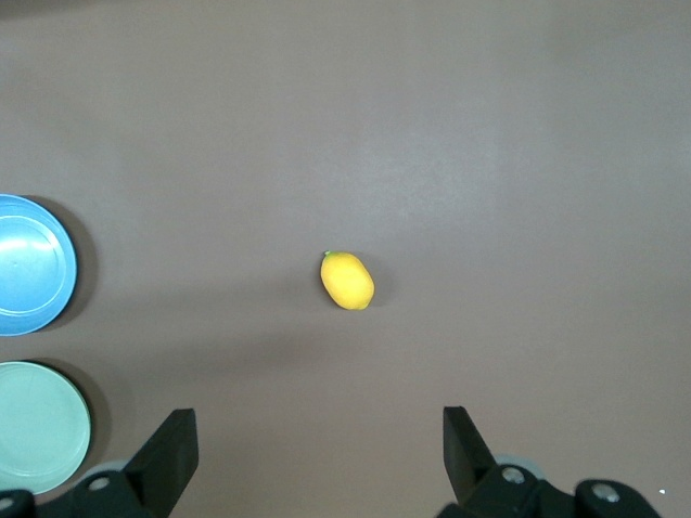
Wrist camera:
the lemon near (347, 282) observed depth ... 56.7 centimetres
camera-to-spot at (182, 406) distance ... 62.8 centimetres
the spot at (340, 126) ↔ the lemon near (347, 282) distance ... 21.9 centimetres
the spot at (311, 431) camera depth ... 63.2 centimetres
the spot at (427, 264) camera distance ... 60.9 centimetres
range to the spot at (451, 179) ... 59.7 centimetres
